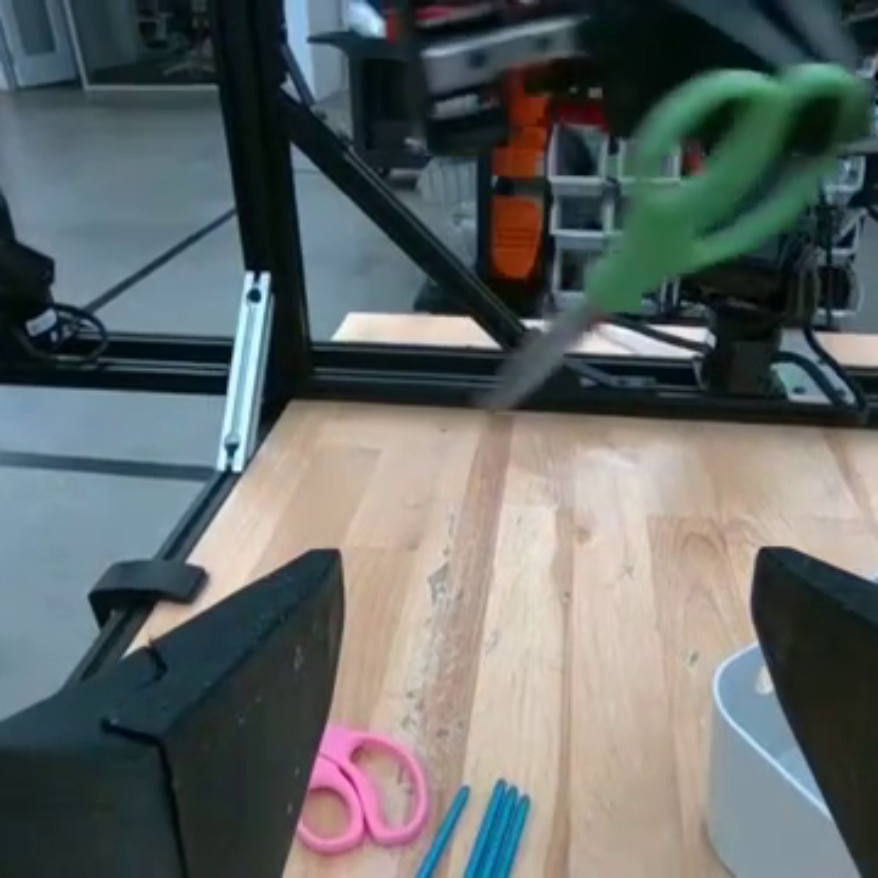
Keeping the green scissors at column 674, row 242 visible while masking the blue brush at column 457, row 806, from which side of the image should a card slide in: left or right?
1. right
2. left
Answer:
2. left
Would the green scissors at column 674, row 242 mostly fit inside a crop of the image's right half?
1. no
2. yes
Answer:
2. yes
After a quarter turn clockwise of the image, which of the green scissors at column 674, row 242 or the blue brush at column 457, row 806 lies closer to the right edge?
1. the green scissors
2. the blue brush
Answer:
1. the green scissors
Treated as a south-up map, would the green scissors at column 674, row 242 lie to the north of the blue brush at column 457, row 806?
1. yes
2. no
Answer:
2. no
